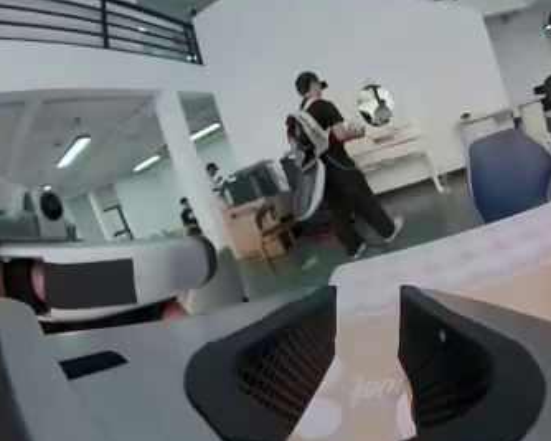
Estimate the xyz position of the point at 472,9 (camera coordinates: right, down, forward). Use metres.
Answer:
(2.148, -2.458, 1.607)

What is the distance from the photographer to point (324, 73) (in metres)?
2.586

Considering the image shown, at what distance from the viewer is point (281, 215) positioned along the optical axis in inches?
104.34

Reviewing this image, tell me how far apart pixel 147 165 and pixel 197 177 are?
369.3 centimetres

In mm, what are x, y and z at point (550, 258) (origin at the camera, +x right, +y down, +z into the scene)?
(416, 90, 245)

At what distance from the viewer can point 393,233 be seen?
204.4 centimetres

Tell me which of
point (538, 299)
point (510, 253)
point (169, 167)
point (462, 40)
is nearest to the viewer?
point (538, 299)

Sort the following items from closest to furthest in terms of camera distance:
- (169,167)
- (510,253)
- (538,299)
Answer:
(538,299), (510,253), (169,167)

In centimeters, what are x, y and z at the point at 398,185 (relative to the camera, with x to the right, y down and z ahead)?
(150.0, -39.7, 280.6)

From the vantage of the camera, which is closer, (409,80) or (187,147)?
(409,80)

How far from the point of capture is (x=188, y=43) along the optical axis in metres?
3.192

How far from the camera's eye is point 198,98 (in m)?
3.335

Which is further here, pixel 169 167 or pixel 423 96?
pixel 169 167

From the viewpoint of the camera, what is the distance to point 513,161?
2.311 feet

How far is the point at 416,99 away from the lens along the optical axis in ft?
7.477

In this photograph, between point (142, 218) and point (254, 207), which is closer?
point (254, 207)

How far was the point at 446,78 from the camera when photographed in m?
2.051

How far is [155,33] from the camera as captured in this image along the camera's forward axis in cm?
290.6

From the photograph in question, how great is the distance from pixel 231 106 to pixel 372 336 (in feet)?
11.130

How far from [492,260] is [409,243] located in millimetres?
1745

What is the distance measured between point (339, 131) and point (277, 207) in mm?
1128

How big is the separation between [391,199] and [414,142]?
2.614ft

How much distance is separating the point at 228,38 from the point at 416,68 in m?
2.507
